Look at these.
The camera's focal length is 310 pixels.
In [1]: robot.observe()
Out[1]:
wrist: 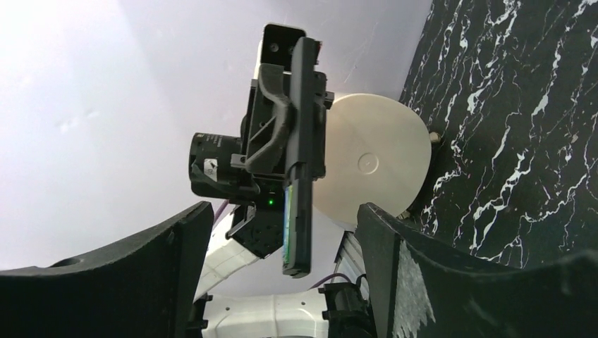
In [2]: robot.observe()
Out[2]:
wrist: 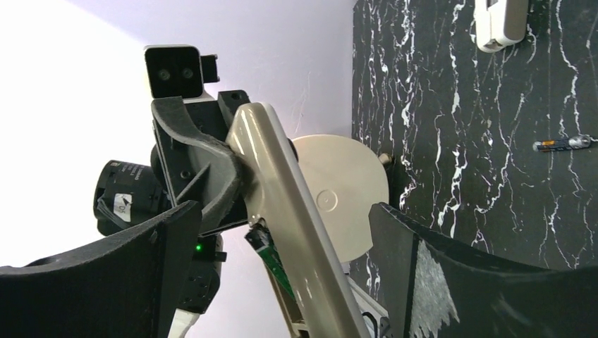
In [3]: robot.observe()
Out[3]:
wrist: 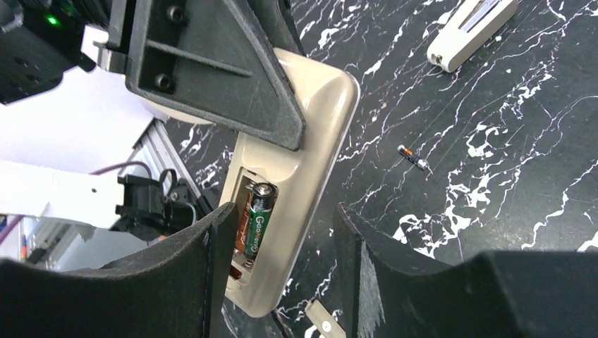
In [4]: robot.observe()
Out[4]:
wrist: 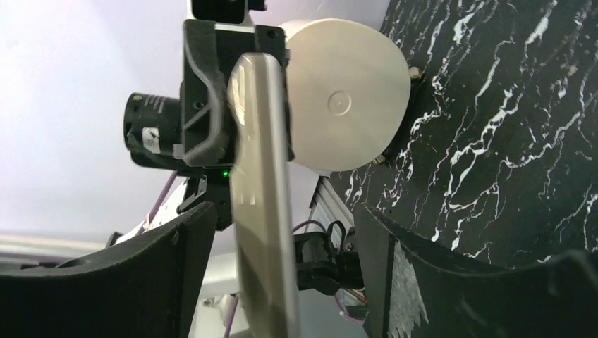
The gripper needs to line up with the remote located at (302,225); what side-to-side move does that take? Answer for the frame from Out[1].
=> Right 0.009m
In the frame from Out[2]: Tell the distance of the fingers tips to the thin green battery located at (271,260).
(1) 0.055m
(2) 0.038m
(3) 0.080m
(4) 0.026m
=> (4)
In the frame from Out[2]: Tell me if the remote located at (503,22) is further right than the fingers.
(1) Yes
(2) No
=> (1)
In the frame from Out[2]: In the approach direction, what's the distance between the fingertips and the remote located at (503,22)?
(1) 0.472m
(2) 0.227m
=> (2)
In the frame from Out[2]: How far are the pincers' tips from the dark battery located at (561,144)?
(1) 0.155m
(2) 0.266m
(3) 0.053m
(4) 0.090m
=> (2)
